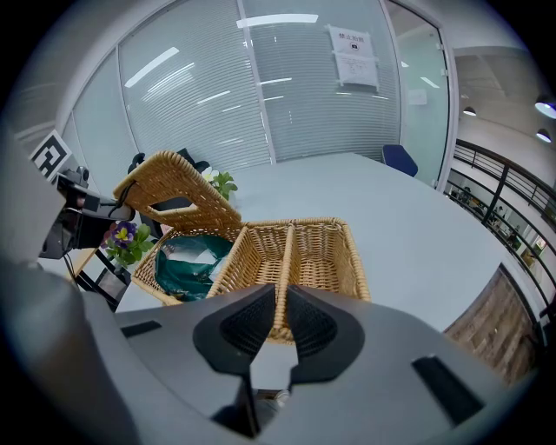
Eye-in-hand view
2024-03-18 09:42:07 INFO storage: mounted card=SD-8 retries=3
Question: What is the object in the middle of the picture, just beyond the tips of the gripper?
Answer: It is a woven wicker basket with a divider down the middle.

Question: distance from camera to the green bag at [188, 266]?
Answer: 15.8 centimeters.

Question: Determine the additional camera distance of the surface at [302, 150] over the surface at [249, 217].
Answer: 49.4 centimeters.

Question: What distance is the surface at [330, 169] from the camera at?
Answer: 56.8 centimeters.

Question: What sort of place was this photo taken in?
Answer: An indoor office-like space

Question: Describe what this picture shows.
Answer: A wide-angle view looks past a gripper's dark fingertips at woven baskets on a pale table, with some flowers and other equipment off to the left. Behind the table are glass panels with blinds and a paper sign, and a railing runs along the right side.

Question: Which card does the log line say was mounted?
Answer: The log line says the mounted card was SD-8.

